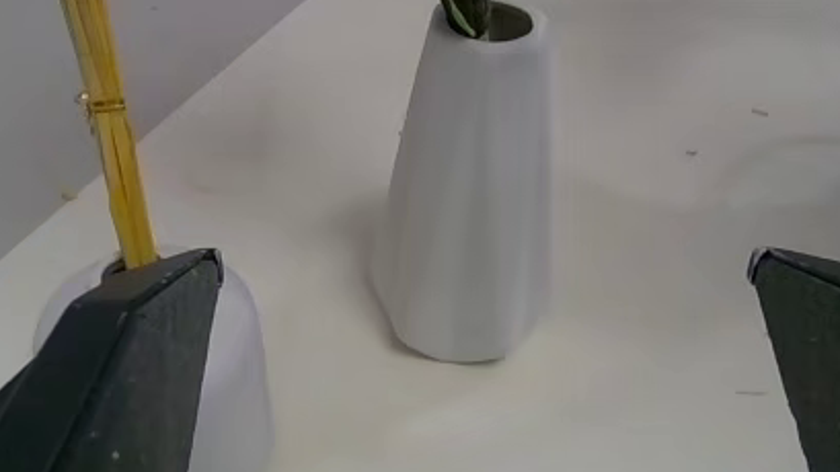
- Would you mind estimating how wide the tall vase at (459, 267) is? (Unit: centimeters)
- about 5.9 centimeters
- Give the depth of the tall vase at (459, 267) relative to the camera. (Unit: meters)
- about 0.303 meters
